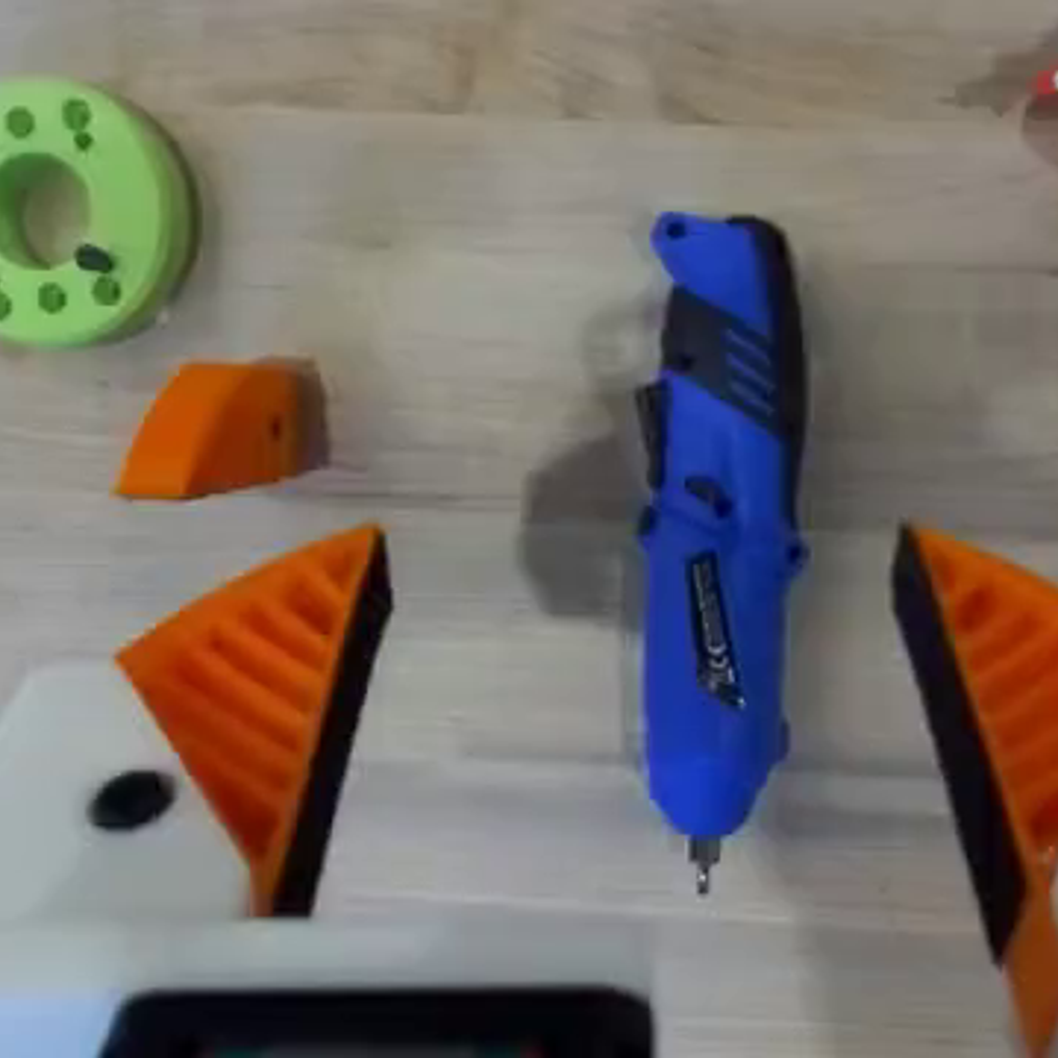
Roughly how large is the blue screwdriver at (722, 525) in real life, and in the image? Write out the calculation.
Real size ≈ 20.0 cm
Endpoints: (722, 221), (722, 841)
Size in the image = 841 - 221 = 620 px
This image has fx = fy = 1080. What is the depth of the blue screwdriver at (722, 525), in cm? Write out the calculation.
Distance = focal length · real size / size in the image = 1080 · 20.0 / 620 = 34.8 cm
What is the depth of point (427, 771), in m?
0.393
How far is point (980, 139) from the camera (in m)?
0.360
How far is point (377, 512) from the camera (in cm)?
38.2
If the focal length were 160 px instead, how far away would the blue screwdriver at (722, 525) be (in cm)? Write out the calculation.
Distance = focal length · real size / size in the image = 160 · 20.0 / 620 = 5.2 cm
